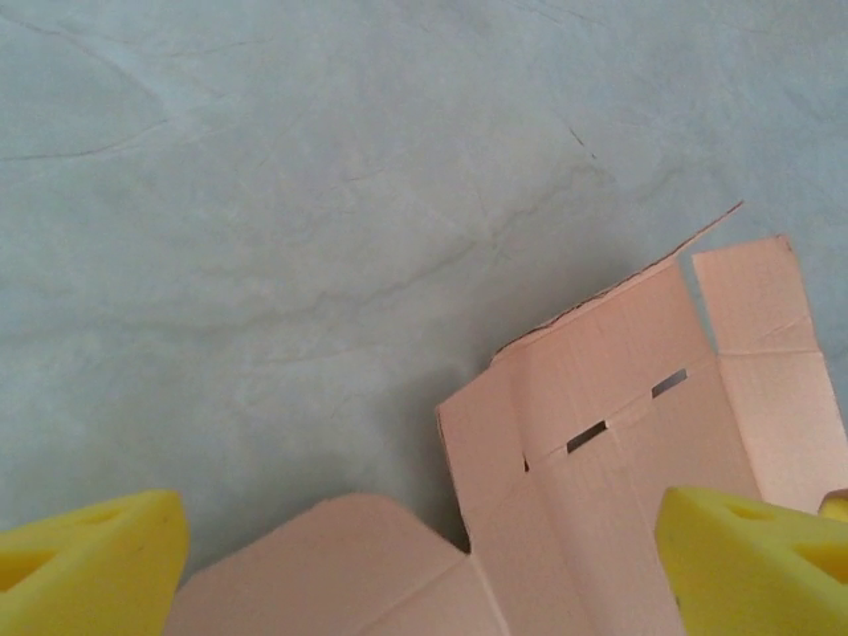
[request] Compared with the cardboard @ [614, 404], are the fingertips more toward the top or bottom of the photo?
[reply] The fingertips are nearer the bottom of the photo than the cardboard @ [614, 404].
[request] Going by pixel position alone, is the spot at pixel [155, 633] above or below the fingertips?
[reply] The spot at pixel [155, 633] appears below the fingertips in the photo.
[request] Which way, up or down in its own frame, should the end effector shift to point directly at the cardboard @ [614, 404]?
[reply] Move the gripper down.
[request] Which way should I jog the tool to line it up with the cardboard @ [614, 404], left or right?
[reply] It's right for the cardboard @ [614, 404].
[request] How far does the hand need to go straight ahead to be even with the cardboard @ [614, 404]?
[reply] The cardboard @ [614, 404]: 9.9 cm.
